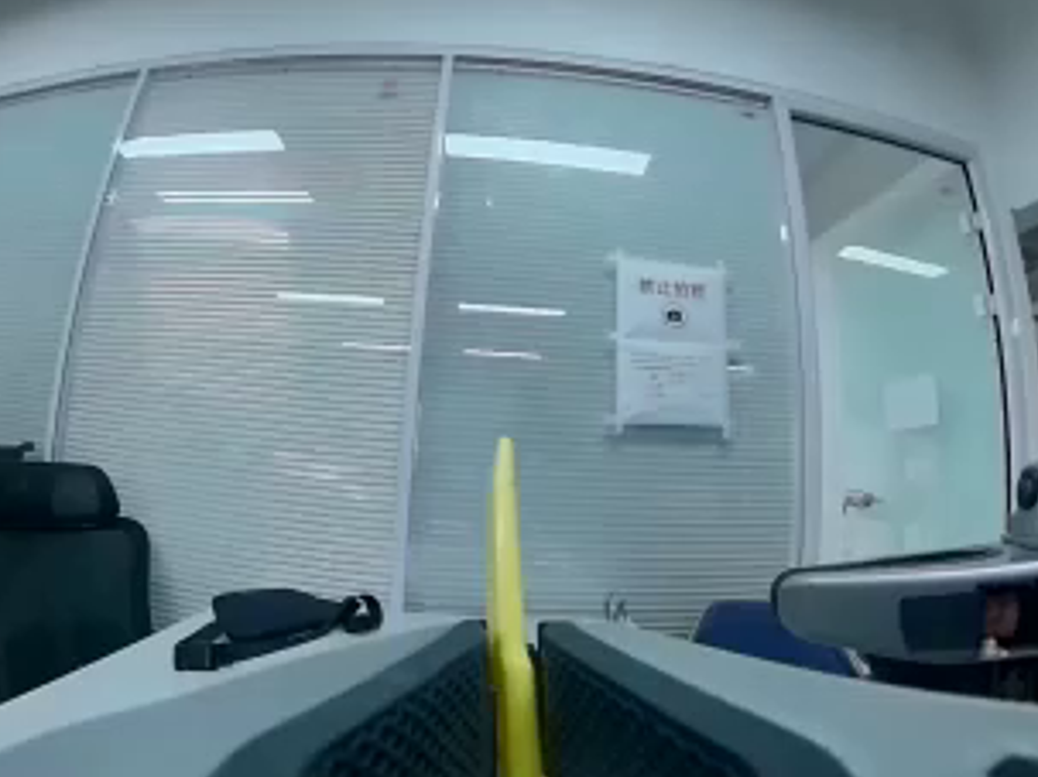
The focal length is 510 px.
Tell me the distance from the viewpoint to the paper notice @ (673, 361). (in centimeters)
130.9 centimeters
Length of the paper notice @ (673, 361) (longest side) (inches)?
17.9 inches
